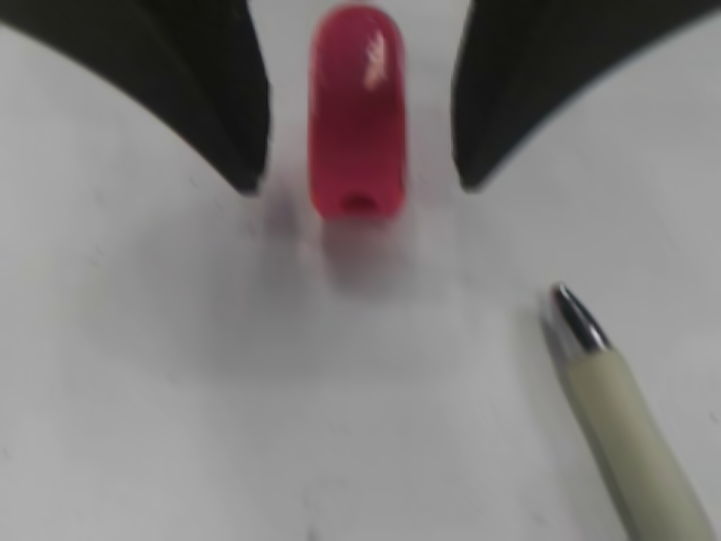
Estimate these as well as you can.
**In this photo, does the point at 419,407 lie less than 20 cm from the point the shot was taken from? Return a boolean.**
True

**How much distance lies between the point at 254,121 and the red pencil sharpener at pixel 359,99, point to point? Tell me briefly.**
Straight line: 2.1 cm.

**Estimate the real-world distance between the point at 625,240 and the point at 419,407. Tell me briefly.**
Roughly 6.3 cm in a straight line.

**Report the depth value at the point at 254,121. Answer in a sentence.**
The depth is 10.6 cm.

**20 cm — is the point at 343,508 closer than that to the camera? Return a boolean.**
True

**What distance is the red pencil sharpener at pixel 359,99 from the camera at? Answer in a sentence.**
The depth is 10.8 cm.

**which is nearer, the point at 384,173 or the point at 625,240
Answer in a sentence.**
The point at 384,173 is in front.

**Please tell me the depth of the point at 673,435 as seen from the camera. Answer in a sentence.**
The camera is 11.3 cm from the point at 673,435.

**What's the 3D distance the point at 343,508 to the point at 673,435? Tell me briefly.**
Around 6.8 cm.

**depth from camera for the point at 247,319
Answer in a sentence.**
The point at 247,319 sits about 12.4 cm away.

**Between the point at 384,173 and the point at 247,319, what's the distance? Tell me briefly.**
Around 4.5 cm.

